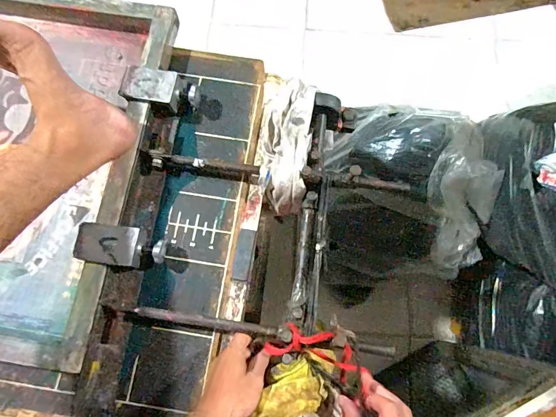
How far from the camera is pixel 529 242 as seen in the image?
82.5cm

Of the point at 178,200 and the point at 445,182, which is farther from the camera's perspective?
the point at 445,182

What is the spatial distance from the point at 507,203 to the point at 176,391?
812 mm

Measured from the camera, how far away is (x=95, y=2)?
1.944 feet

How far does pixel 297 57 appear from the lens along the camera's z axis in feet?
5.00

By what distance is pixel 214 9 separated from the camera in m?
1.60

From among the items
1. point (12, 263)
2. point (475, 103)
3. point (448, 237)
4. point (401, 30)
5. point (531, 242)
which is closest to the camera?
point (12, 263)

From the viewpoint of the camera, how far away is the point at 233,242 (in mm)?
544

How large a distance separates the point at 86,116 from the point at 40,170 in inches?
3.57

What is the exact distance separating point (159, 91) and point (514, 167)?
0.77 m

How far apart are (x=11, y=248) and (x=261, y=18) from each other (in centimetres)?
143.2

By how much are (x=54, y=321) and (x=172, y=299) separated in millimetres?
171

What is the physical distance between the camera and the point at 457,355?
3.841 feet

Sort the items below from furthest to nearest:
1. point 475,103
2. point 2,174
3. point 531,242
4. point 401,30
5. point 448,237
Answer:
point 401,30
point 475,103
point 448,237
point 531,242
point 2,174

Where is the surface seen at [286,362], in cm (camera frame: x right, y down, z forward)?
(1.1, 20.2, 47.6)

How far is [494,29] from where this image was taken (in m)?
1.58

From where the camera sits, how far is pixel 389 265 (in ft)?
3.28

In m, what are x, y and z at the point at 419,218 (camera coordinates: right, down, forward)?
(0.370, 0.025, 0.948)

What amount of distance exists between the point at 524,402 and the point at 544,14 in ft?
5.60

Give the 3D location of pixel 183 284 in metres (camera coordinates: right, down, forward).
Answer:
(-0.139, 0.111, 0.530)

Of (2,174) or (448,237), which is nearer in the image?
(2,174)

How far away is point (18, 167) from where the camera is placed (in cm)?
40.8
